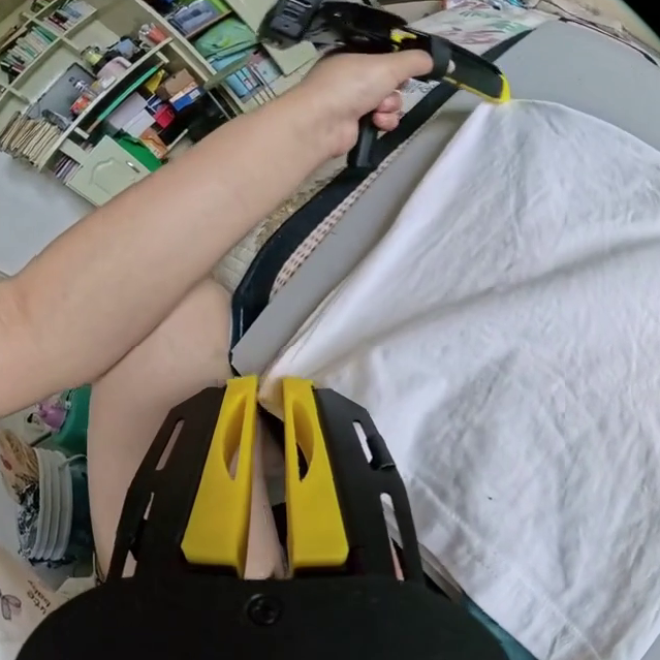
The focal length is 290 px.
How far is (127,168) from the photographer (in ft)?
5.32

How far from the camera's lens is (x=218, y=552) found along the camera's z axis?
0.05m

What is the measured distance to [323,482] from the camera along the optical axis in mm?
71

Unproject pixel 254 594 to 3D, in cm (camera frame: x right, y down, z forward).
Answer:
(-1.1, 4.7, 3.7)

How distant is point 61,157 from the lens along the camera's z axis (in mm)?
1327

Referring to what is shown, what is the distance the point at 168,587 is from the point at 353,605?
35mm

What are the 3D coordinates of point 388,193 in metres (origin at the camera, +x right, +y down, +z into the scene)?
(0.043, -0.094, 0.195)

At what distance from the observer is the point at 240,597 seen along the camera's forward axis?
0.118 ft

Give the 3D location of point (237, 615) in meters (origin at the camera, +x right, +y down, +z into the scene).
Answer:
(-0.013, 0.049, 0.033)

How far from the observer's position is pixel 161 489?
5.9 centimetres

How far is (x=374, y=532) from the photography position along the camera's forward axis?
59 millimetres

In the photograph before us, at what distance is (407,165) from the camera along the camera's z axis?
8.01 inches

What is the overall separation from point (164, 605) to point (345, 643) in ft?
0.11

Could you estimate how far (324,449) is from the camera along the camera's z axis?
0.08m

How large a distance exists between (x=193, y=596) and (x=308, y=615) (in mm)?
22
